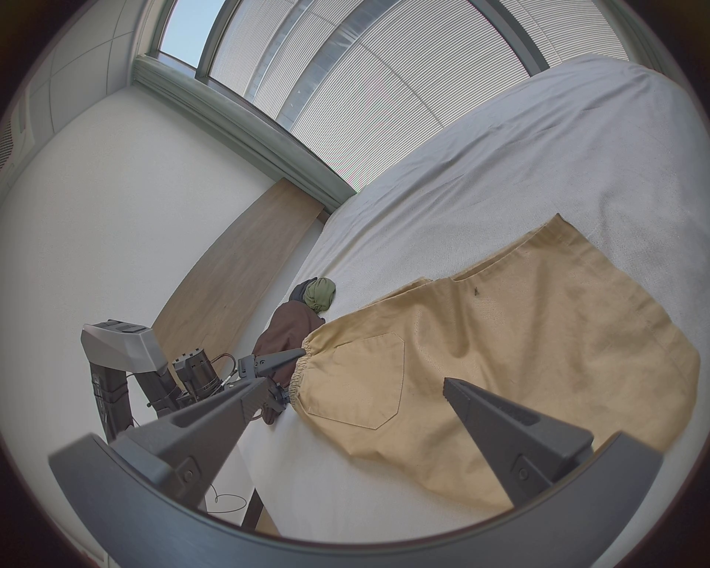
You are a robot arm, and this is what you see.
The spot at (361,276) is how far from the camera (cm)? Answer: 46.3 centimeters.
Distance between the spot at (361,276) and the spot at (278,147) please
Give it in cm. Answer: 117.3 centimeters.
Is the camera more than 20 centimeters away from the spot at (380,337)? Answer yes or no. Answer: Yes.
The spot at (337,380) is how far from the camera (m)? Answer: 0.260 meters.
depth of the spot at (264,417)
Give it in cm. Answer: 35.5 centimeters.
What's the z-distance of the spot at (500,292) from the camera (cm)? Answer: 17.6 centimeters.
